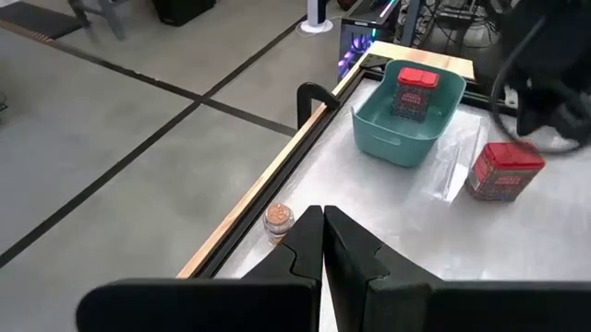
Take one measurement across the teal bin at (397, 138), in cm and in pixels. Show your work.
Actual size ≈ 14.3 cm
Edges: (374, 92), (443, 131)
Size in pixels = √((443 − 374)² + (131 − 92)²) = 79 px
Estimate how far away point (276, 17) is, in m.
3.048
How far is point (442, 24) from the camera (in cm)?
229.9
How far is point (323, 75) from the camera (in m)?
2.273
